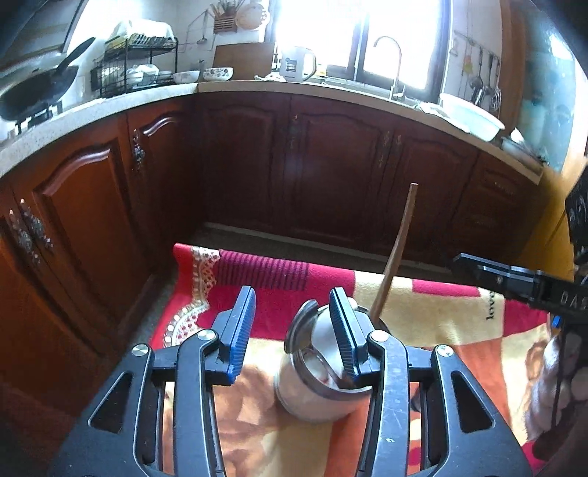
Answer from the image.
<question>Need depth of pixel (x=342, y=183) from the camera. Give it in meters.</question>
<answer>around 0.91 meters</answer>
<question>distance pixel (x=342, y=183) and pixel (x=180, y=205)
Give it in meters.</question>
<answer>around 0.70 meters</answer>
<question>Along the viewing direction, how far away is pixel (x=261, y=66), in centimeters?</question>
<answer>around 104 centimeters</answer>
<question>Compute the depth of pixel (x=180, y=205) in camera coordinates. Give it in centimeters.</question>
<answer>around 90 centimeters</answer>
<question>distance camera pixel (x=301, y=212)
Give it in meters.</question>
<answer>around 1.04 meters</answer>
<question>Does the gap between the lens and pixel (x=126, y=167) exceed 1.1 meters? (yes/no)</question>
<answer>no</answer>
